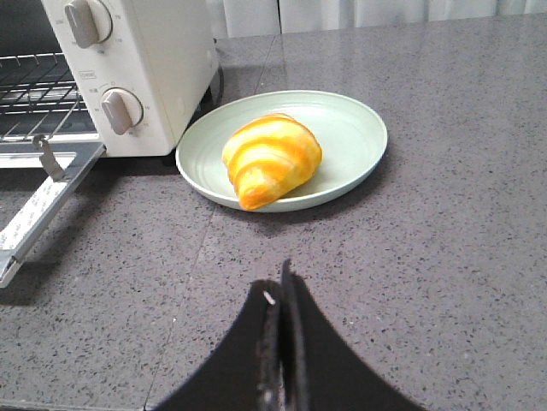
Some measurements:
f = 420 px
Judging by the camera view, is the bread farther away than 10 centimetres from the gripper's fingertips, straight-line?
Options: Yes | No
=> Yes
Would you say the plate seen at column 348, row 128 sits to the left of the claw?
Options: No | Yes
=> No
